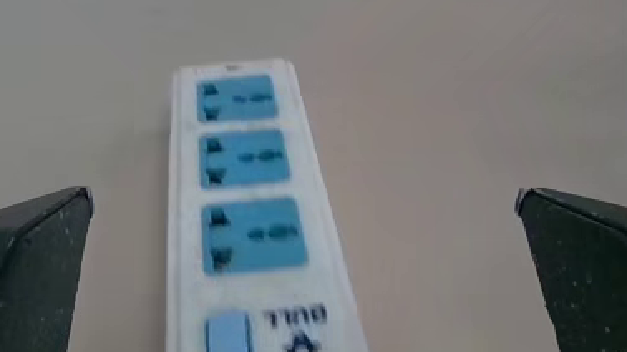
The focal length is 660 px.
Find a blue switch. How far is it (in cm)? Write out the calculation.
Position in the image: (228, 331)
Endpoints: (207, 343), (250, 339)
Apparent span = √((250 − 207)² + (343 − 339)²) = 43 px
Real span ≈ 1.2 cm
Distance from the camera = focal length × real span / apparent span = 660 × 1.2 / 43 = 18.4 cm
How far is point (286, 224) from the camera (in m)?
0.221
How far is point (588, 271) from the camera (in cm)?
8.4
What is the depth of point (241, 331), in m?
0.187
